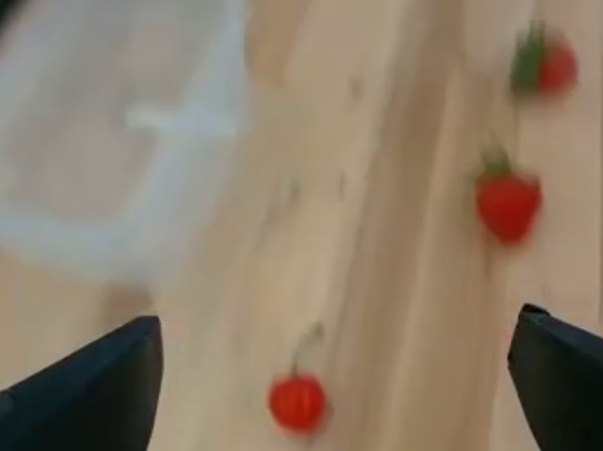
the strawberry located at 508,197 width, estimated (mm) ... 35
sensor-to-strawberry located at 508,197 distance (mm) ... 286
